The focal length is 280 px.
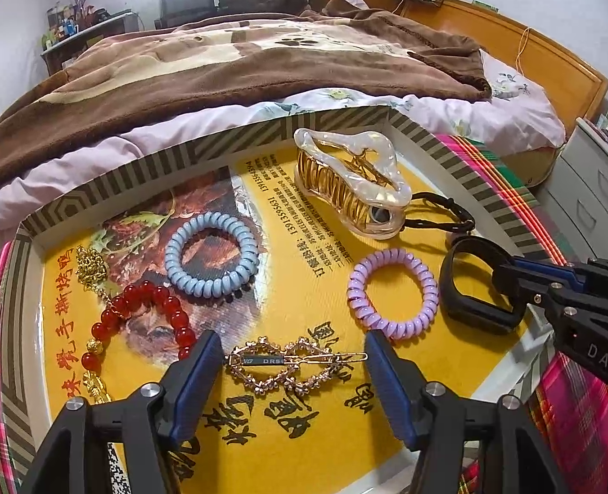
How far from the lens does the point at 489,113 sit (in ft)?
1.73

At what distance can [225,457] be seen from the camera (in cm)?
9.0

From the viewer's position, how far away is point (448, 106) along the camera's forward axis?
1.632ft

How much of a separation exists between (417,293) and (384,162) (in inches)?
3.09

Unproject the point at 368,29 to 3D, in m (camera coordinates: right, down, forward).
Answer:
(0.341, -1.125, 1.067)

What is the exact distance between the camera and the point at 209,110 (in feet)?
1.19

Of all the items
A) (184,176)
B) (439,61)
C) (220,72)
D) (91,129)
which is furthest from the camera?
(439,61)

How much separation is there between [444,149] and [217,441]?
0.24 meters

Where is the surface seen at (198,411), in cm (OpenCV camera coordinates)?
(-3.6, 5.6, 7.7)

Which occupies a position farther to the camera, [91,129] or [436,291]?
[91,129]

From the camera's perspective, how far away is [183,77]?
463mm

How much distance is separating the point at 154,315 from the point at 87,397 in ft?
0.21

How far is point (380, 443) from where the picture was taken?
0.10m

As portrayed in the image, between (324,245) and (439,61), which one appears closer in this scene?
(324,245)

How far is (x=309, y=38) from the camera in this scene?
77.9cm

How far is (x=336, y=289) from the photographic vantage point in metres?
0.14

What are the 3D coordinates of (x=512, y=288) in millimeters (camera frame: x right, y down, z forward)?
(125, 23, 130)

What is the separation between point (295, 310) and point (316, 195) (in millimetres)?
79

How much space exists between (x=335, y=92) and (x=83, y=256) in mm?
431

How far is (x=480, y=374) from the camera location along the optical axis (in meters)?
0.12

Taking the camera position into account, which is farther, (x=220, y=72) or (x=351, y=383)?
(x=220, y=72)

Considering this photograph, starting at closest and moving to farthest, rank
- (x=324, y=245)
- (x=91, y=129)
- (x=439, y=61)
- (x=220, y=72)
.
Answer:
(x=324, y=245) → (x=91, y=129) → (x=220, y=72) → (x=439, y=61)

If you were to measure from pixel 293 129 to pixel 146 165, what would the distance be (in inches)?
4.48
